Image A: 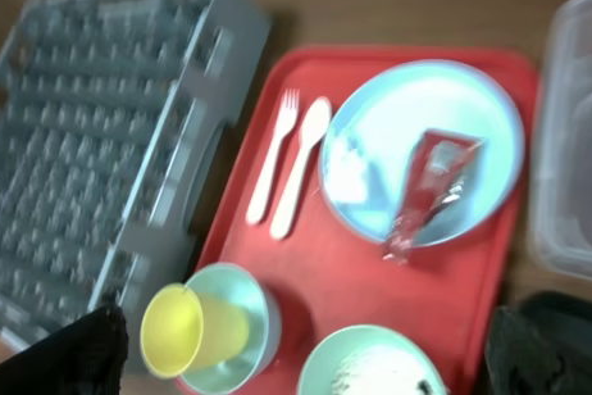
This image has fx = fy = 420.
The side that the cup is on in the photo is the left.
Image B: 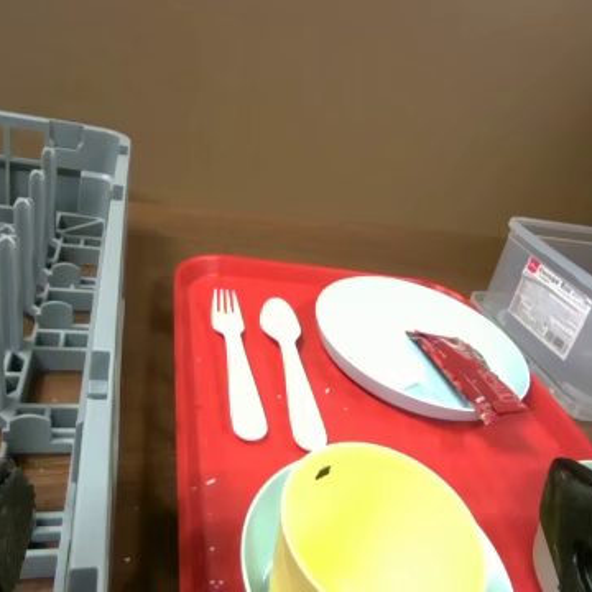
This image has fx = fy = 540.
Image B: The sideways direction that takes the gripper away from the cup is left.
